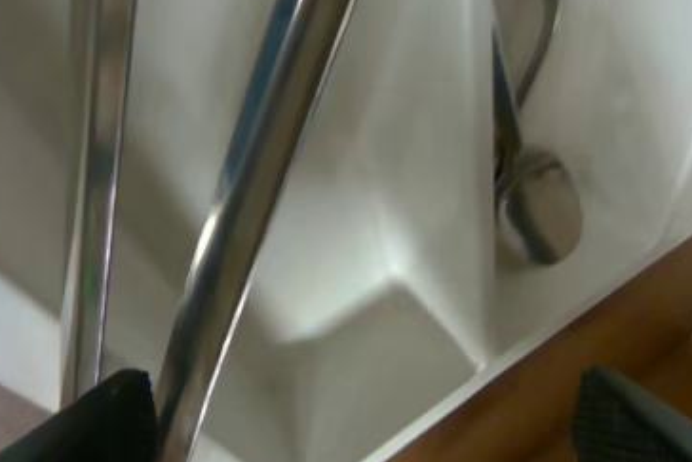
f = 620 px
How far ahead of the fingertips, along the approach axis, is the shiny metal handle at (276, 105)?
19 millimeters

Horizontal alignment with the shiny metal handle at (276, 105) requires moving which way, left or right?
left

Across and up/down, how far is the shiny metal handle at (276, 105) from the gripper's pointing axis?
left: 13 millimeters / up: 41 millimeters

